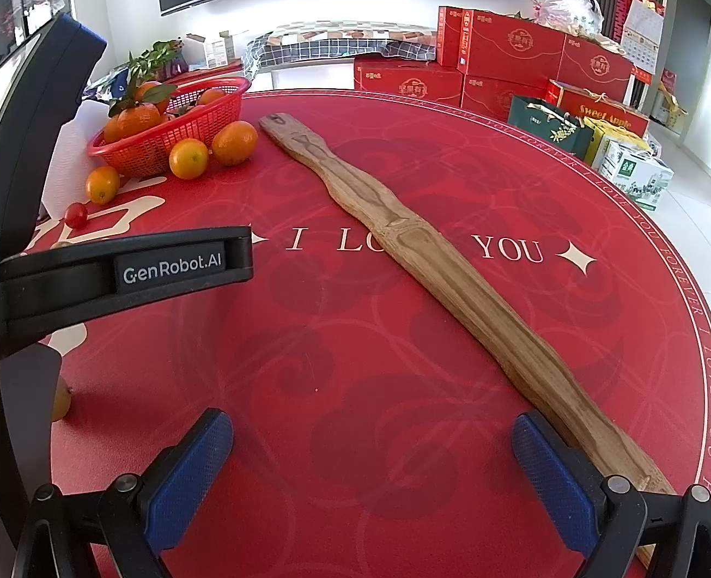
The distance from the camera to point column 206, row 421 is 0.093 metres.
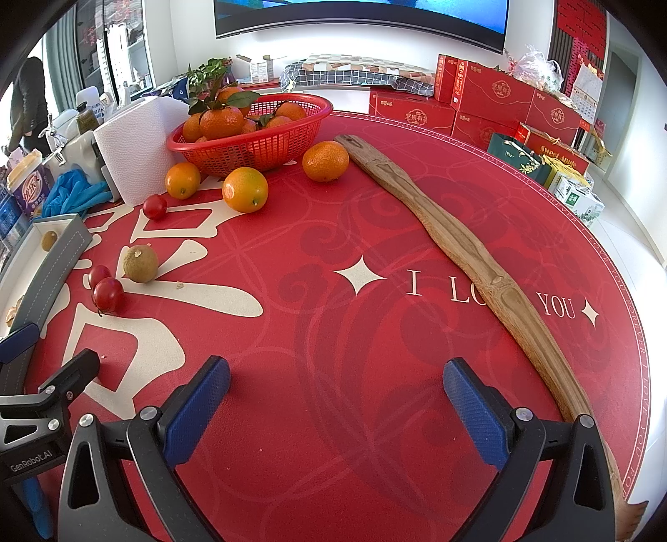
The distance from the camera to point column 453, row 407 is 0.101 metres.
